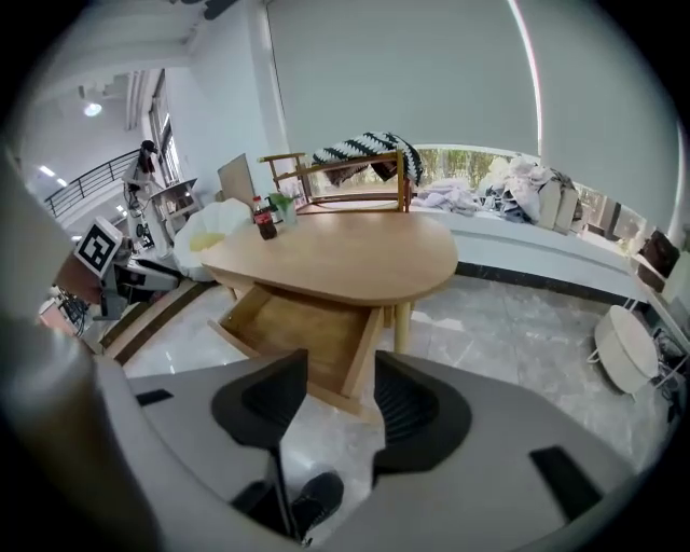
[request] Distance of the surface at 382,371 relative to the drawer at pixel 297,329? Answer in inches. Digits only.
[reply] 12.4
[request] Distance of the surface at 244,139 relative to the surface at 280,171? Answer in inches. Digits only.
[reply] 19.4
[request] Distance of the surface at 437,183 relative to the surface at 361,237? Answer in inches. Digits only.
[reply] 35.5
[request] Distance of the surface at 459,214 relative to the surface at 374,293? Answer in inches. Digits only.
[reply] 32.1
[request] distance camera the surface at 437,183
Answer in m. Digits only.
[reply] 0.926
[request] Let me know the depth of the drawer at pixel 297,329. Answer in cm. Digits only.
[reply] 36.5
